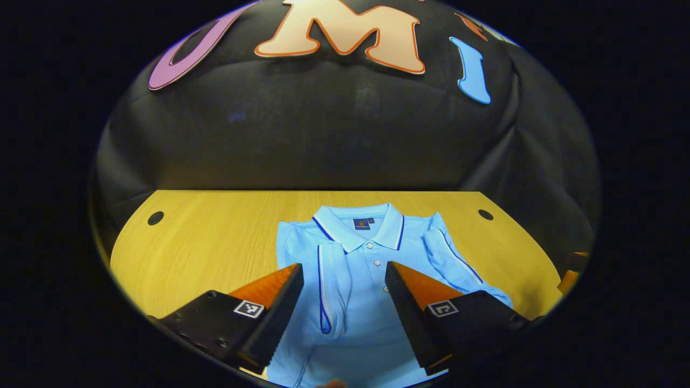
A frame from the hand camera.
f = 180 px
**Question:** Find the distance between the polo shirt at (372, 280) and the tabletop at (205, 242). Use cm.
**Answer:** 25.6

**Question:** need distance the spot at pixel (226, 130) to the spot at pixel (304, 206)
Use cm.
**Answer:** 23.5

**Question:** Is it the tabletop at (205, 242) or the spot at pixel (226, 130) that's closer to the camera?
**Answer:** tabletop at (205, 242)

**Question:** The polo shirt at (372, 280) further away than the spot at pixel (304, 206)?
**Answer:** No

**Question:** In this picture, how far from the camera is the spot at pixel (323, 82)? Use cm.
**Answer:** 23.7

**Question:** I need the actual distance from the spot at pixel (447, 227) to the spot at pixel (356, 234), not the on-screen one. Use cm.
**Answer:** 18.6

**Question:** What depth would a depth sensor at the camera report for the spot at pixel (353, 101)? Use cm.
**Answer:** 27.0

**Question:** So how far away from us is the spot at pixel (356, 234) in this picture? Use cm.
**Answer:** 25.3

